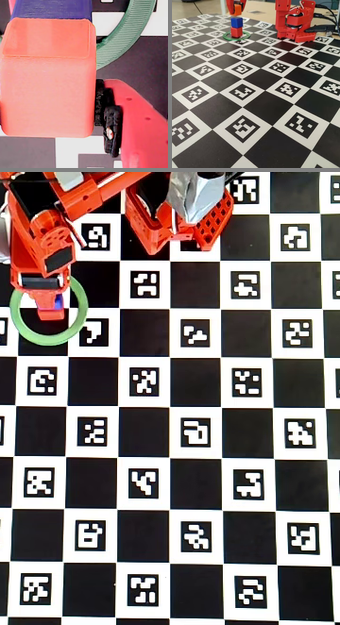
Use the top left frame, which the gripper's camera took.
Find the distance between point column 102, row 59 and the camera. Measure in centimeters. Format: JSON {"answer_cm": 11.1}
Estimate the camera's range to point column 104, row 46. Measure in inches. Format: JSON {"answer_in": 4.2}
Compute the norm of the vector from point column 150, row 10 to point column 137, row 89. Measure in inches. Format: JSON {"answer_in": 1.6}
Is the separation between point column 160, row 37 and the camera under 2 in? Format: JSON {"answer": false}
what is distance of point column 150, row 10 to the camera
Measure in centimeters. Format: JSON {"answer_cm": 10.0}
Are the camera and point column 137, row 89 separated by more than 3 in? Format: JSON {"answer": true}
